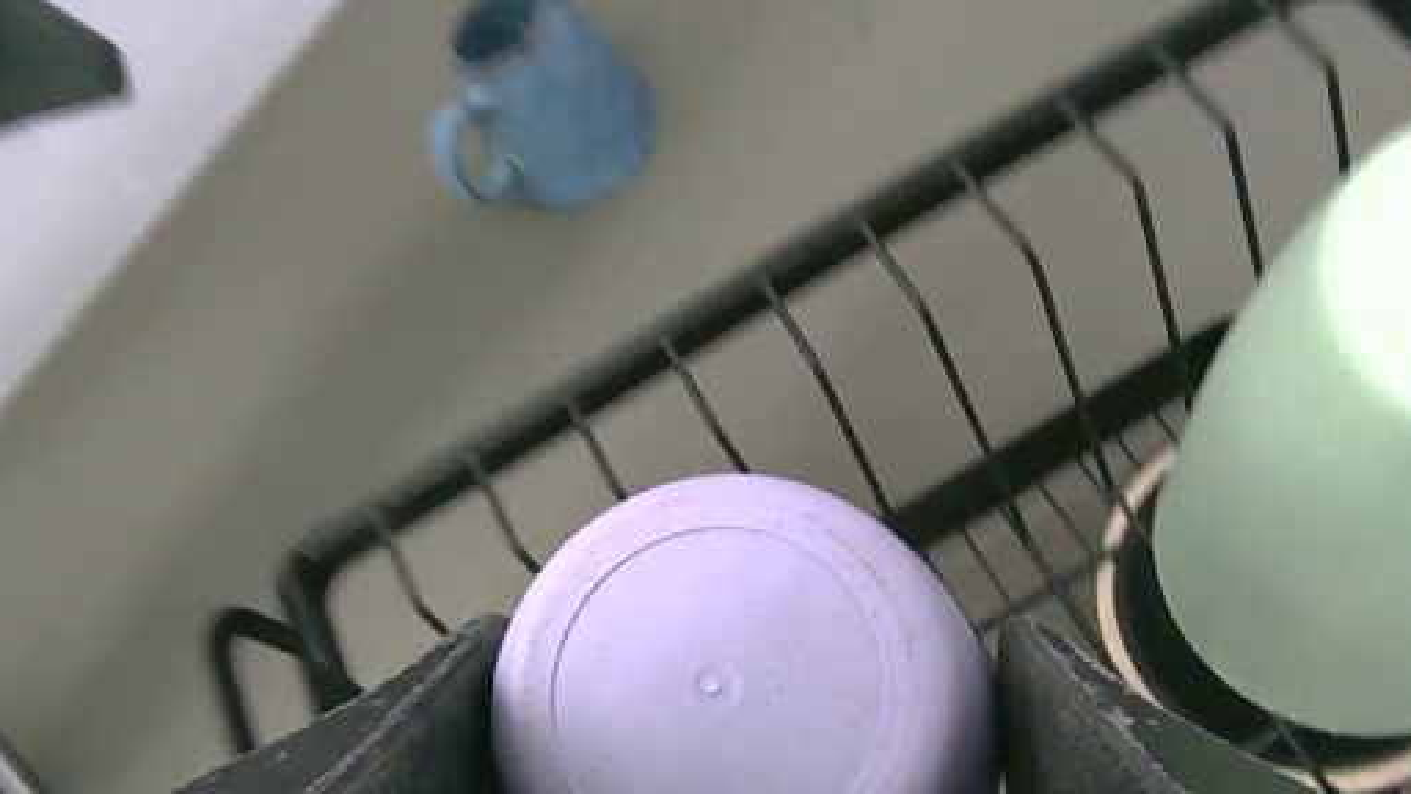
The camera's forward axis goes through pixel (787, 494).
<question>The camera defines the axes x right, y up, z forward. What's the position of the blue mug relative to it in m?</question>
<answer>(-0.113, 0.177, 0.516)</answer>
